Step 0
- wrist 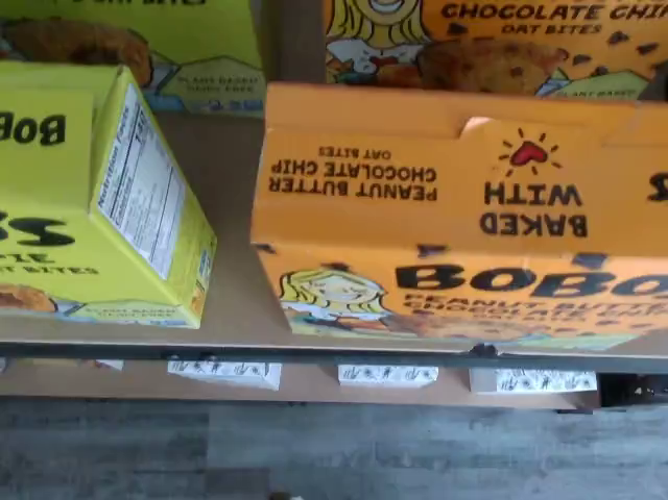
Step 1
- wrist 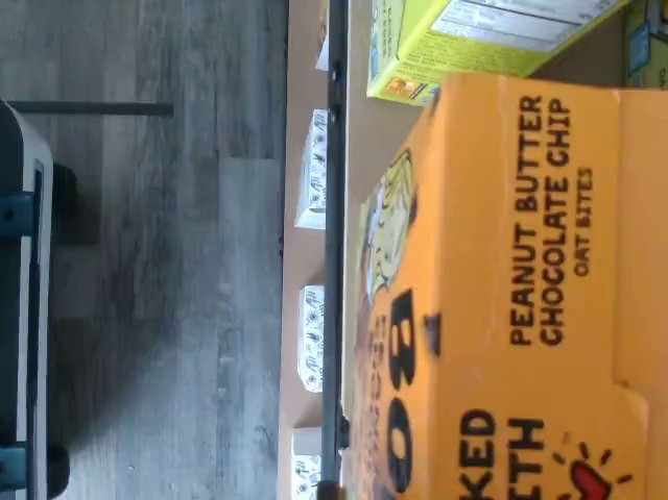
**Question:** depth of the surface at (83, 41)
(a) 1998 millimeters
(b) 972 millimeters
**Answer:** (b) 972 millimeters

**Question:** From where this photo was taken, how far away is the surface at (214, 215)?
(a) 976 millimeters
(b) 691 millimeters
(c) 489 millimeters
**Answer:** (a) 976 millimeters

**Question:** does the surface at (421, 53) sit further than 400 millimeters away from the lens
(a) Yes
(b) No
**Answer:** (b) No

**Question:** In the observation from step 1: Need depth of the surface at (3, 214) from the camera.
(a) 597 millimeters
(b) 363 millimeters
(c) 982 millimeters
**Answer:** (a) 597 millimeters

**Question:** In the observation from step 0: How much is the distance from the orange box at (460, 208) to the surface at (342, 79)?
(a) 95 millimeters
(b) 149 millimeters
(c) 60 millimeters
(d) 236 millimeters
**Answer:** (b) 149 millimeters

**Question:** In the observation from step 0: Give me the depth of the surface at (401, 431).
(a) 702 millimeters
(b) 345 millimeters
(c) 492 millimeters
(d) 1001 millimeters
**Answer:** (d) 1001 millimeters

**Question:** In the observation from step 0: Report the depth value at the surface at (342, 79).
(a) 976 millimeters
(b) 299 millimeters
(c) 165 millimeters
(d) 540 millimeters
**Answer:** (b) 299 millimeters

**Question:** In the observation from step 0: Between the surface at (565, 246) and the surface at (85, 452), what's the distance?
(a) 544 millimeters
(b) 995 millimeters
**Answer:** (b) 995 millimeters

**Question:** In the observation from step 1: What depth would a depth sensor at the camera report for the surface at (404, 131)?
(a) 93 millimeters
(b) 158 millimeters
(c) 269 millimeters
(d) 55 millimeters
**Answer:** (c) 269 millimeters

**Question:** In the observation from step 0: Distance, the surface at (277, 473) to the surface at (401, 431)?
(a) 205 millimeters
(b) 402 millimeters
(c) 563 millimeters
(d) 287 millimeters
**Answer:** (a) 205 millimeters

